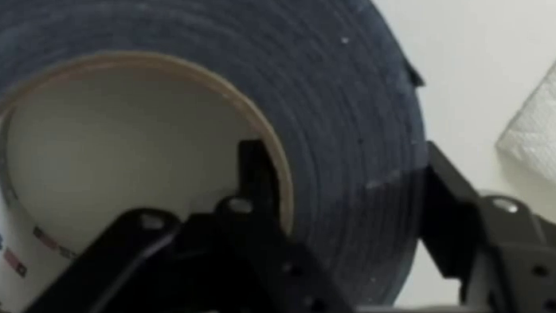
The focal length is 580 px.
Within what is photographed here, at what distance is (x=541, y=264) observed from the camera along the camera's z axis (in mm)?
104

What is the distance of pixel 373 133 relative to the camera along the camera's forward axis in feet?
0.462

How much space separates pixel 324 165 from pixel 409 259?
0.116 ft

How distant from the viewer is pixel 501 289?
0.321 feet

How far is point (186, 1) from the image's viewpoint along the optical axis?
4.72 inches

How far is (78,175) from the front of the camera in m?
0.181

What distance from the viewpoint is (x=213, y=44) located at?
12.4 centimetres

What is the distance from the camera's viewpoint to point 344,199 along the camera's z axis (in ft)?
0.473

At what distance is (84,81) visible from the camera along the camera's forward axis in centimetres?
17.2

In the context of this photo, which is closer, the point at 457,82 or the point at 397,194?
the point at 397,194

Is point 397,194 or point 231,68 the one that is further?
point 397,194

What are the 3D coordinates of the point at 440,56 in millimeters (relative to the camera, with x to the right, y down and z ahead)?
(52, -33, 194)

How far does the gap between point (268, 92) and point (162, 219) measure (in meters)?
0.037

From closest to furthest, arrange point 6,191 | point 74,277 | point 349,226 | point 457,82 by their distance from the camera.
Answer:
point 74,277
point 349,226
point 6,191
point 457,82

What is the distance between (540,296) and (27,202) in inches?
5.76

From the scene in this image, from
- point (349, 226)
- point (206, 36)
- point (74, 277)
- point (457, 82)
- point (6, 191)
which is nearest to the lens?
point (74, 277)

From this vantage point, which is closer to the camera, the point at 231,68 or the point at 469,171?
the point at 231,68

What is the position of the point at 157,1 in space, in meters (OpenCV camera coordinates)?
(-0.025, -0.032, 0.118)

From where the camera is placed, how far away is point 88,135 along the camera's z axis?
177 millimetres

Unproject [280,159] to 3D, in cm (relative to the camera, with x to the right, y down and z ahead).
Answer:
(0.0, 0.1, 13.7)

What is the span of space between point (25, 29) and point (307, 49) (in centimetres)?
6.0

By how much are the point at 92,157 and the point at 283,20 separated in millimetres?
85
